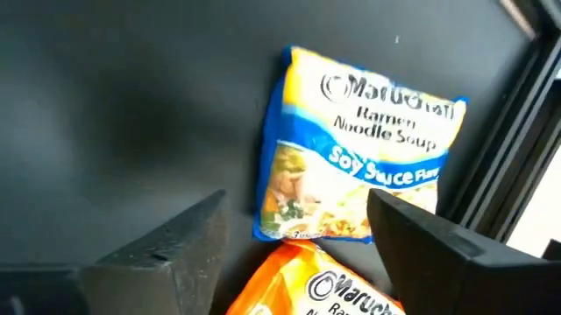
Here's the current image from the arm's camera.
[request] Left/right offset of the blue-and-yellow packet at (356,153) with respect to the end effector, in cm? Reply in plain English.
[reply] The horizontal offset in the image from the tool tip to the blue-and-yellow packet at (356,153) is 3.3 centimeters right.
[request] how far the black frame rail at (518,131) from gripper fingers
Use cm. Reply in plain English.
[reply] The black frame rail at (518,131) sits 23.8 centimeters from the gripper's fingertips.
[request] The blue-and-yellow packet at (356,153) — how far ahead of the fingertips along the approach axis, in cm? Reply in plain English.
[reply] Along where the gripper points, the separation between its tips and the blue-and-yellow packet at (356,153) is 5.4 centimeters.
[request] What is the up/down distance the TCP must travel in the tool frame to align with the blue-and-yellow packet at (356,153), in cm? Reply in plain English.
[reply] In the gripper's frame, the blue-and-yellow packet at (356,153) sits relative to its pointing line, up or down, at 0.1 centimeters up.
